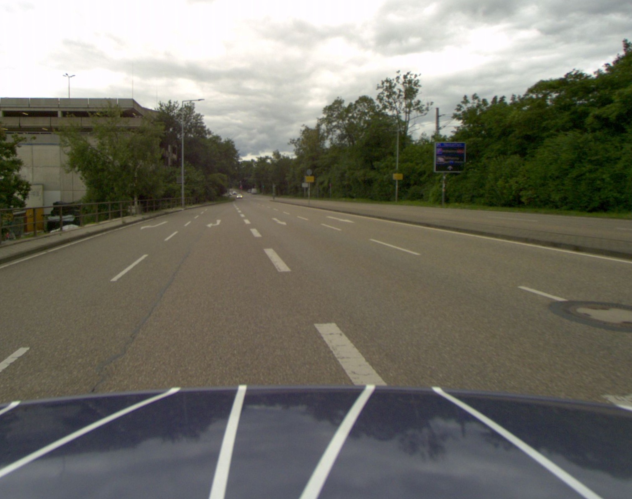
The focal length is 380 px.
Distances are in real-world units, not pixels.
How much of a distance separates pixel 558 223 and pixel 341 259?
465 inches

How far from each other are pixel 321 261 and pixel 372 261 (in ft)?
3.76

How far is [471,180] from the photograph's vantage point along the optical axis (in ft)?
102

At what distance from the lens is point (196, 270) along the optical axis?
8087 mm

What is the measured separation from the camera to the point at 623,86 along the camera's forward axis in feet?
78.6

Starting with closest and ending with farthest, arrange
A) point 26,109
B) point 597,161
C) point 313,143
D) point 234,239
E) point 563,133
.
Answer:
point 234,239 < point 597,161 < point 563,133 < point 26,109 < point 313,143

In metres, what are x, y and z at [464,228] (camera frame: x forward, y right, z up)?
(14.63, 4.99, 0.83)

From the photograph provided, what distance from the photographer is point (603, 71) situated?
2732 cm

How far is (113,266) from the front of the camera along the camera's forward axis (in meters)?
8.35

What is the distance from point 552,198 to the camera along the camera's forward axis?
2395 centimetres

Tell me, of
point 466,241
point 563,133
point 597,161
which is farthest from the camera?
point 563,133

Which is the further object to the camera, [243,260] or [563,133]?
[563,133]

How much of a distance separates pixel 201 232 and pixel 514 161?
21197 millimetres

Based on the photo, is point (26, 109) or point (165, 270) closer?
point (165, 270)

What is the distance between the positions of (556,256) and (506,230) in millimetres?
4116

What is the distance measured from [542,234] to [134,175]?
2628cm

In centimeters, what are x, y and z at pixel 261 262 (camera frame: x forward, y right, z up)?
(879, -135, -30)

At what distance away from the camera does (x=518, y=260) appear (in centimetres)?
925

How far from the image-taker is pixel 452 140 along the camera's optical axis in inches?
1282

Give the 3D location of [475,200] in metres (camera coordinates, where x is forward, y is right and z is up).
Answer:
(30.87, 11.35, 3.85)

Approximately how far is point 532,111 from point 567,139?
496cm

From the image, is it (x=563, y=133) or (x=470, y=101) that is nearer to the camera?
(x=563, y=133)

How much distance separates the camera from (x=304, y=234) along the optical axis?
47.3ft
